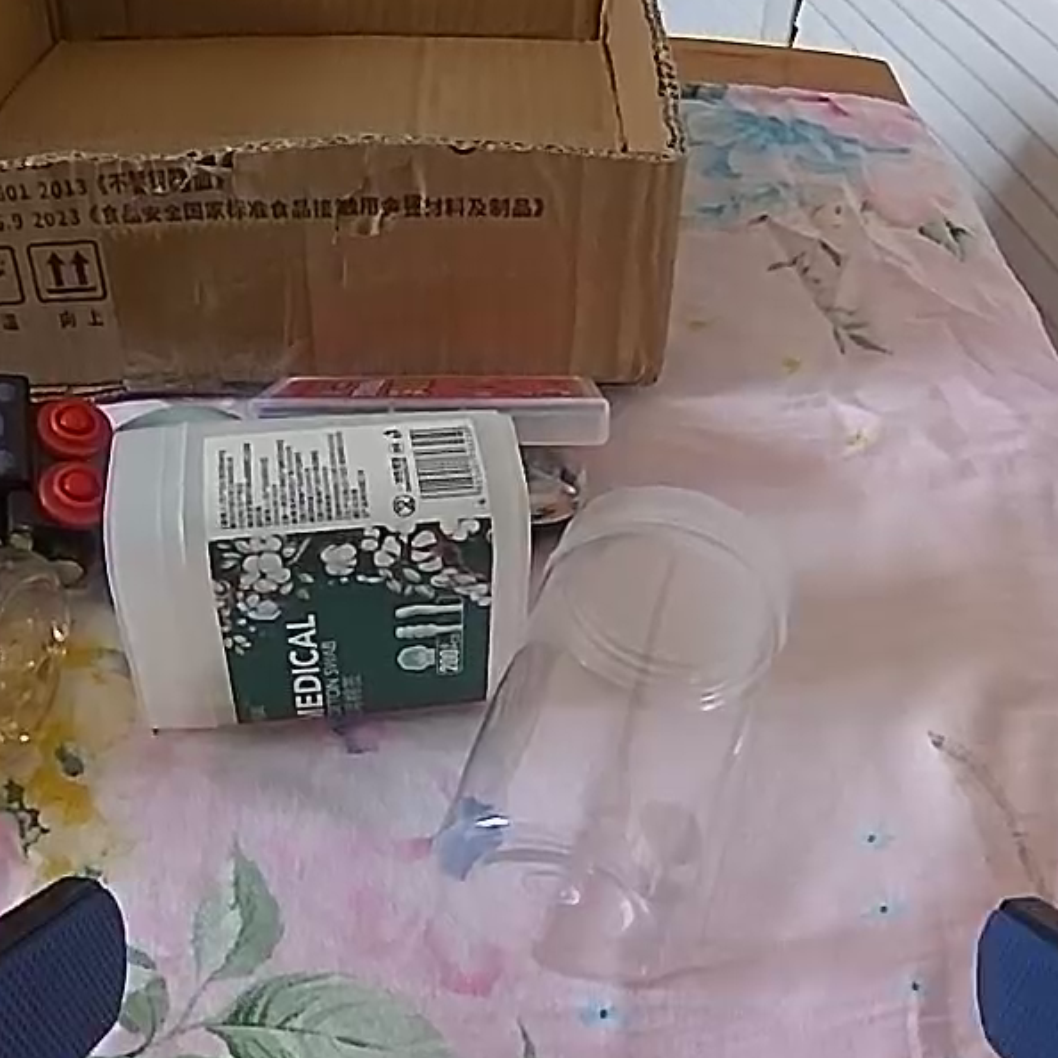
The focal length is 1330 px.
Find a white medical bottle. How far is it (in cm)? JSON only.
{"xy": [309, 565], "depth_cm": 25.2}
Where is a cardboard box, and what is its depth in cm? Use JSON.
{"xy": [467, 98], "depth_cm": 48.2}
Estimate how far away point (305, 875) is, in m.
0.27
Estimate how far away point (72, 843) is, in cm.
26.5
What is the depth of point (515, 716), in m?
0.30
